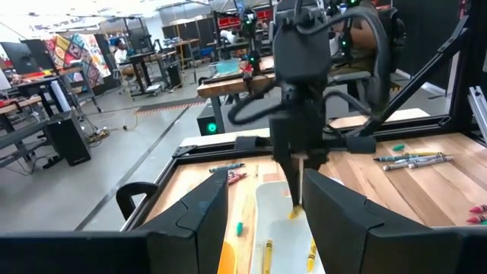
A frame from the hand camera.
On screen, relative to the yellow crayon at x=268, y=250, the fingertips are higher.
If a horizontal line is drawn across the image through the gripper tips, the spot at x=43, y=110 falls above it.
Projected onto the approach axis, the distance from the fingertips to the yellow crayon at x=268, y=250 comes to 0.204m.
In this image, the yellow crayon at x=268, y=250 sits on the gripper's right.
